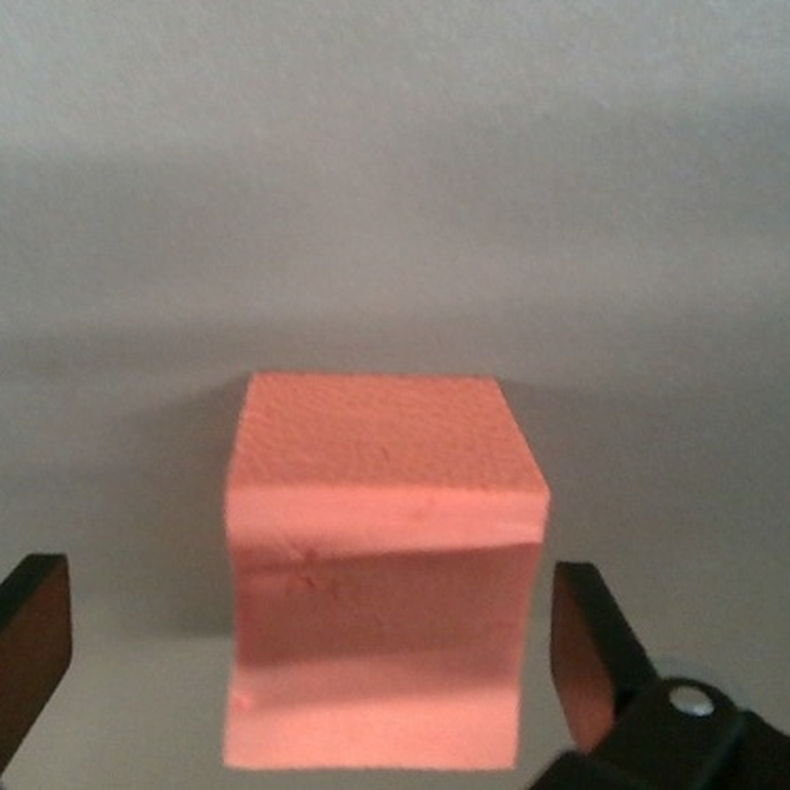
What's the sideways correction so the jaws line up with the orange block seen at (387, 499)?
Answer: Right by 15 millimeters
